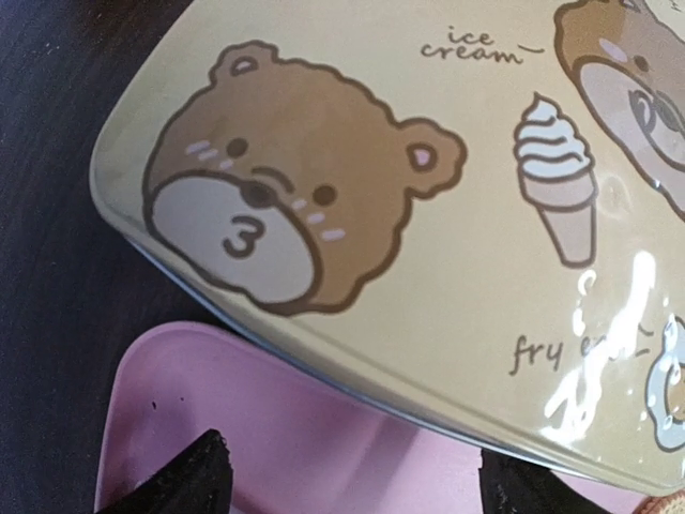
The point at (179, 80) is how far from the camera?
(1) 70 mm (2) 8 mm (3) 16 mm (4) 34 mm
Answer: (1)
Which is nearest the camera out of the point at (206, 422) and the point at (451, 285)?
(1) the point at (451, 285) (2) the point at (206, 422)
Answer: (1)
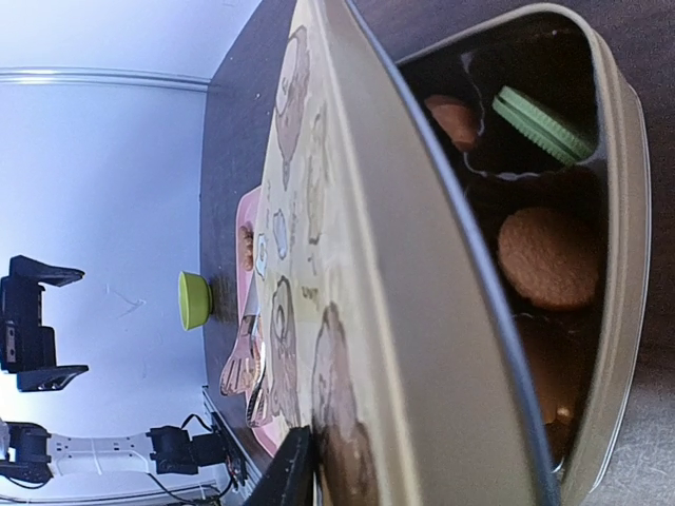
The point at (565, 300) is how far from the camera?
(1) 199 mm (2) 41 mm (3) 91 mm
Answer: (3)
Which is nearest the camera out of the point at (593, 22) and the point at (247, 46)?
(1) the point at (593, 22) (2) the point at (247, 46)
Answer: (1)
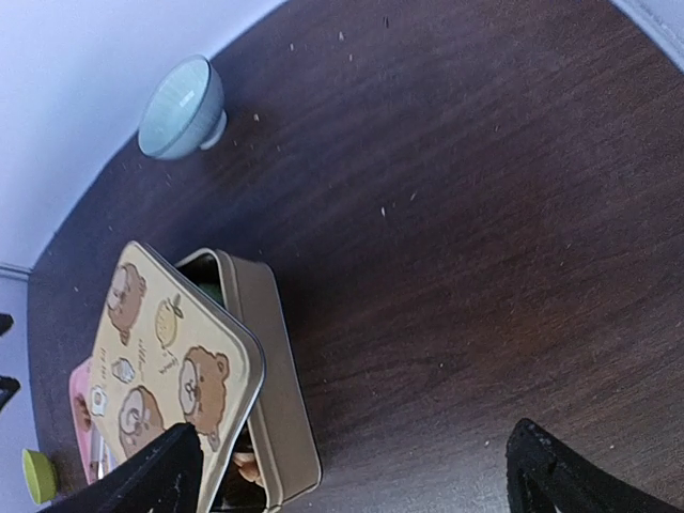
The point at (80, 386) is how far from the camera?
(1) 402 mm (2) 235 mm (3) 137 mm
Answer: (1)
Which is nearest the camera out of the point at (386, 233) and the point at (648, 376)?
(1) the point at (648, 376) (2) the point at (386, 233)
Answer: (1)
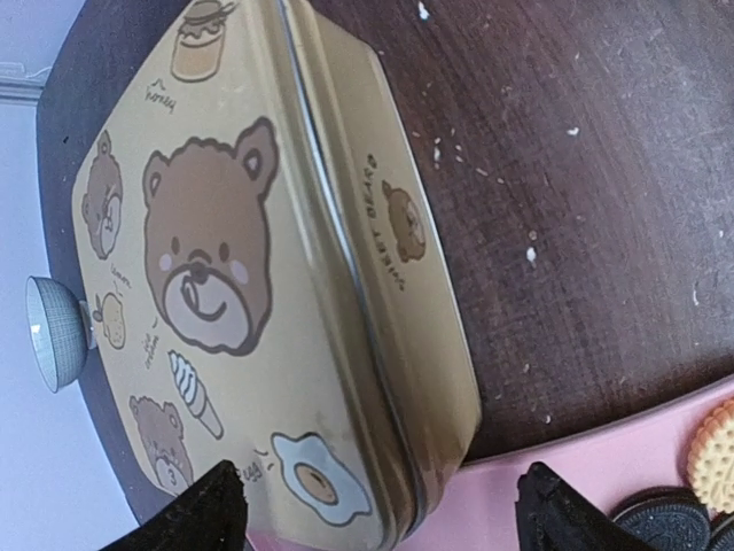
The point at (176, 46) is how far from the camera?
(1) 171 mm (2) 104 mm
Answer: (2)
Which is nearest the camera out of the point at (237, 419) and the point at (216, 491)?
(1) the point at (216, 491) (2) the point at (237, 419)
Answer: (1)
